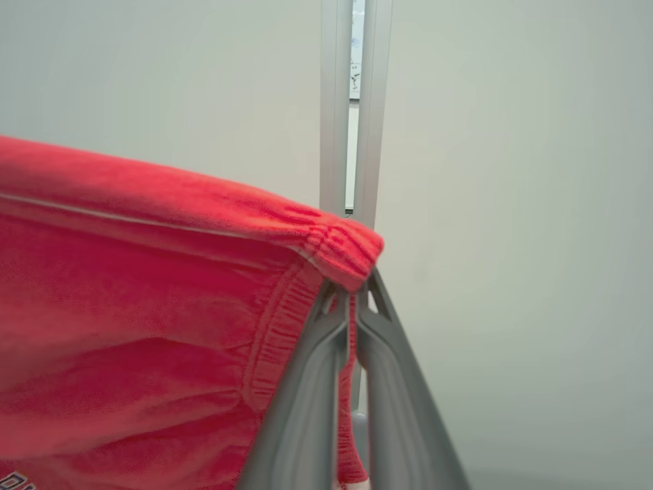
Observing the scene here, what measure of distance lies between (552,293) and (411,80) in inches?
14.60

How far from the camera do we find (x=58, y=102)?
49.0 cm

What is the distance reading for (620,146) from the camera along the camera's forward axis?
1.317ft

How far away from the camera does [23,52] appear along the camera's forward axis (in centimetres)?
46.8

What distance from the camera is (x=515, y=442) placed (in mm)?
586

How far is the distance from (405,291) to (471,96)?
288mm

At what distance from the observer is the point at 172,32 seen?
0.433 metres

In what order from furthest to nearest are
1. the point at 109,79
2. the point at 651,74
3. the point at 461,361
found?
the point at 461,361 → the point at 109,79 → the point at 651,74

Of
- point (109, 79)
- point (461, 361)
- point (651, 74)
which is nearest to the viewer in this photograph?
point (651, 74)

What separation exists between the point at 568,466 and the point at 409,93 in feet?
2.355

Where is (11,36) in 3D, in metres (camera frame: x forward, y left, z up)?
(0.462, 0.449, 0.297)

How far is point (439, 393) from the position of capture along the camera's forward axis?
1.881 feet

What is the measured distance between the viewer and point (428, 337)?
53.9 centimetres

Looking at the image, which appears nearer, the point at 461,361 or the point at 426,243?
the point at 426,243

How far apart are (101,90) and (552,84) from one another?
0.605 metres

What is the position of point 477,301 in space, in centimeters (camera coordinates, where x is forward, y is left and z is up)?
(50.5, -23.4, -8.7)

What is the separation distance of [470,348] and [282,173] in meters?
0.407

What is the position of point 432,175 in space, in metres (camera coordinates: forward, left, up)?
(0.451, -0.147, 0.096)

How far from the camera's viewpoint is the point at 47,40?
45.7 cm

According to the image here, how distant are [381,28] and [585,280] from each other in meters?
0.451

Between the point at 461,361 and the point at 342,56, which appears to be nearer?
the point at 342,56

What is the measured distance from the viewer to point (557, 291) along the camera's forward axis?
18.89 inches
